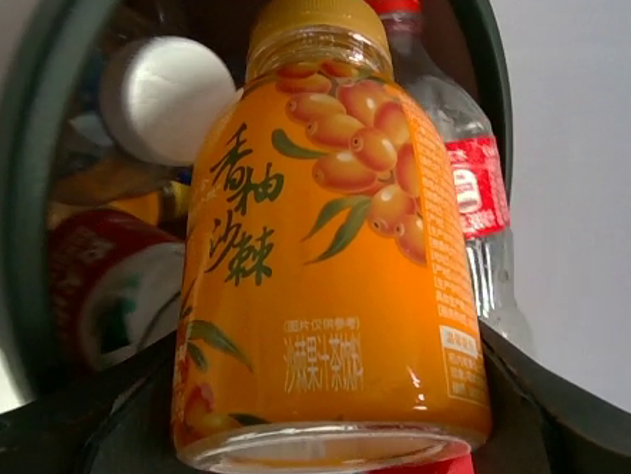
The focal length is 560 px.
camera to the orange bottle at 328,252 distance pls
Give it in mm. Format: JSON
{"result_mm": 97}

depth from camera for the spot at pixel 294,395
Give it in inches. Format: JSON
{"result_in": 3.4}

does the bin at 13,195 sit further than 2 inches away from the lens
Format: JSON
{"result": true}

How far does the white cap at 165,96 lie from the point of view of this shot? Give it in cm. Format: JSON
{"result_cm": 13.6}

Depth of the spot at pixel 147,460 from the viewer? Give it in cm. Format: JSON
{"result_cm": 9.9}

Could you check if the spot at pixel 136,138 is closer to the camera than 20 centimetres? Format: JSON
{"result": true}

